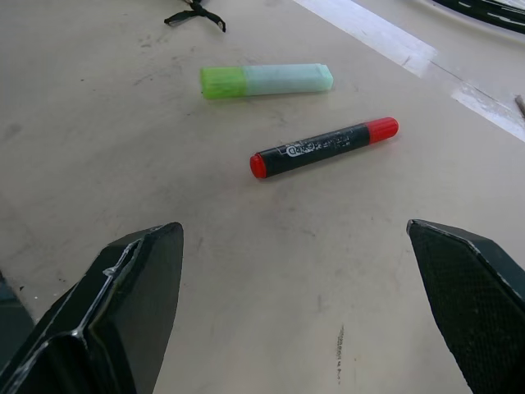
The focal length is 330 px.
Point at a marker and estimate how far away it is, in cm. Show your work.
Position in the image: (324, 147)
Endpoints: (321, 135), (327, 157)
Span in the image = sqrt((327 - 321)^2 + (157 - 135)^2) = 23 px
Physical span ≈ 1.5 cm
Distance = focal length * physical span / span in the image = 330 * 1.5 / 23 = 21.5 cm
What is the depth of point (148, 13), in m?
0.272
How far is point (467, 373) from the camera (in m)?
0.071
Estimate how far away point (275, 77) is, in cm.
23.4
